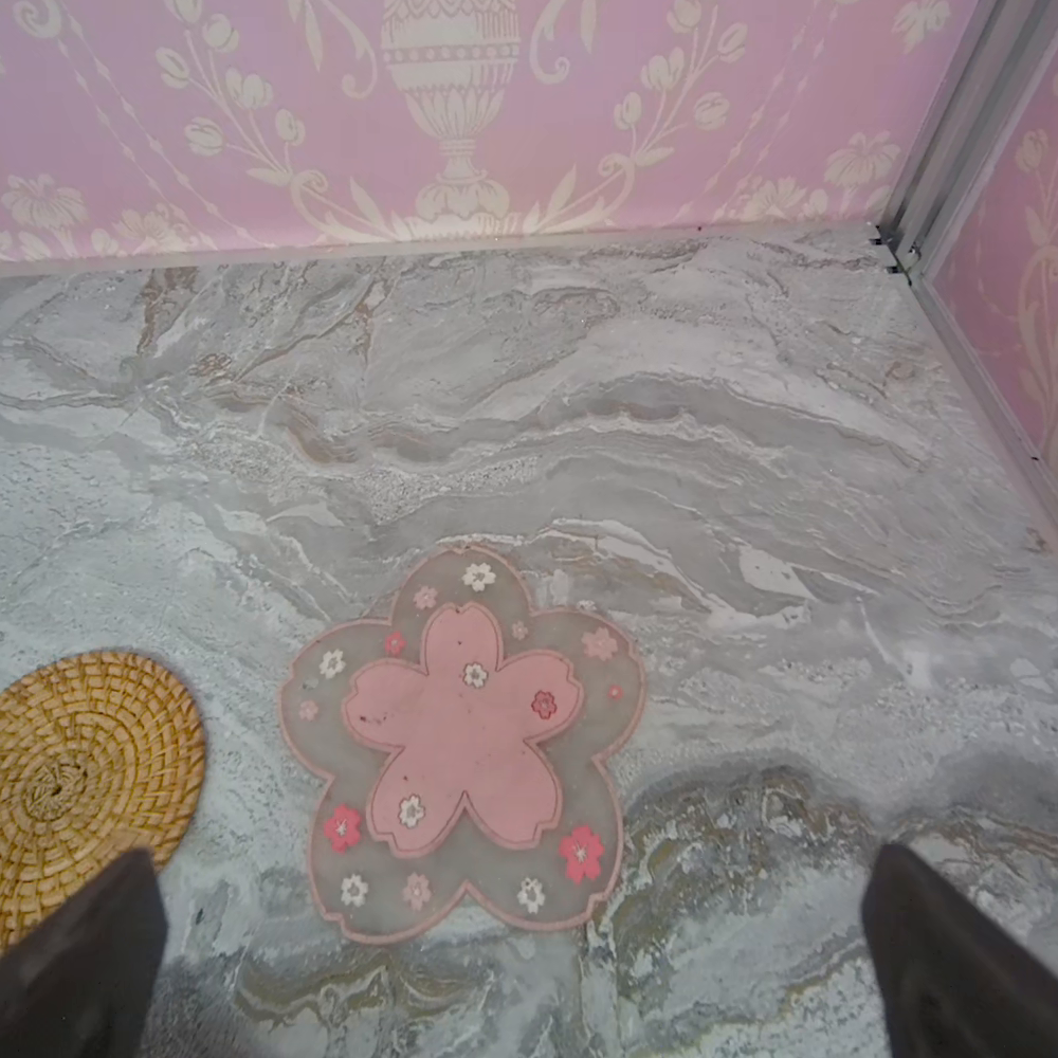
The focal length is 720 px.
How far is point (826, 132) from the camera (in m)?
0.476
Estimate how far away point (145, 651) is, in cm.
31.8
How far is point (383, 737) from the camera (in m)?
0.293
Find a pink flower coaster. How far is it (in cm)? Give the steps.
Position in the image: (462, 711)
Edge pixels: (298, 755), (632, 728)
Span in pixels = √((632 − 298)² + (755 − 728)²) = 335 px
True span ≈ 13.6 cm
Depth = focal length × true span ÷ span in pixels = 720 × 13.6 ÷ 335 = 29.2 cm
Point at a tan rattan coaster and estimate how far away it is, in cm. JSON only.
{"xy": [68, 777], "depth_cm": 28.3}
